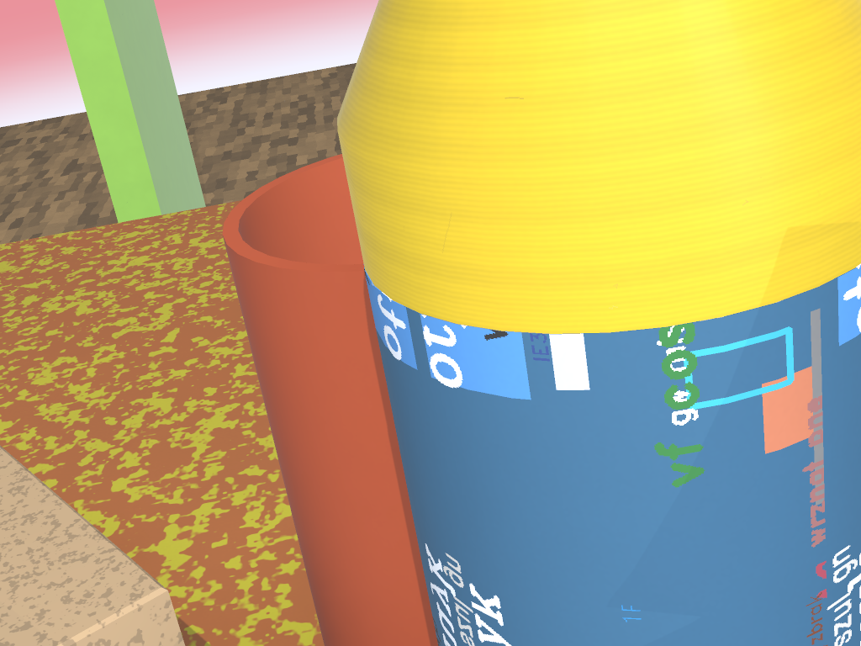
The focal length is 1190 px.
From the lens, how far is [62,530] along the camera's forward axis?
24.5 centimetres

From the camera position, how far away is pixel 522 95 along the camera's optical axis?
0.398 ft

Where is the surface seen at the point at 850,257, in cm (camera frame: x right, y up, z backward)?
(4.6, 0.7, -13.0)

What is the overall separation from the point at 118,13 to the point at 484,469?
232.4 centimetres

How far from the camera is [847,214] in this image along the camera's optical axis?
5.02 inches

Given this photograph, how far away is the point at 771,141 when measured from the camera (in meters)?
0.119

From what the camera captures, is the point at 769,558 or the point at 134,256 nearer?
the point at 769,558

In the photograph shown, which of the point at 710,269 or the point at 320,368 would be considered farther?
the point at 320,368

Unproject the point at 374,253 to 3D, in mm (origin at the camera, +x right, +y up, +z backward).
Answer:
(-7, 8, -144)

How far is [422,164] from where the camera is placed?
0.127 m

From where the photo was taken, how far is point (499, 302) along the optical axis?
0.424ft

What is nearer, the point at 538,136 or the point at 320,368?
the point at 538,136

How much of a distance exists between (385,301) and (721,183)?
4.5 centimetres

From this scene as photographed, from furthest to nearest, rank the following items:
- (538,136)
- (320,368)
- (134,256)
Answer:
1. (134,256)
2. (320,368)
3. (538,136)

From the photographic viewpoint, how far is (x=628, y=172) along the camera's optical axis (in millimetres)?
118

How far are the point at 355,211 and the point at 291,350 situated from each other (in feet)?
0.211

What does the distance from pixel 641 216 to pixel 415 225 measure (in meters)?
0.026

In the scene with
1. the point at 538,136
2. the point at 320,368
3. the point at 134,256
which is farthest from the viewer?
the point at 134,256

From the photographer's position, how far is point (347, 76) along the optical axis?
4337mm

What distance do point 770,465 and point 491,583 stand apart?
0.127 ft

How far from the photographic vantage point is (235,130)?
12.688 ft

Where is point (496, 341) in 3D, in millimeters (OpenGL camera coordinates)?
(7, -2, -132)

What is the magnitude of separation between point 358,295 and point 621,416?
0.074 metres
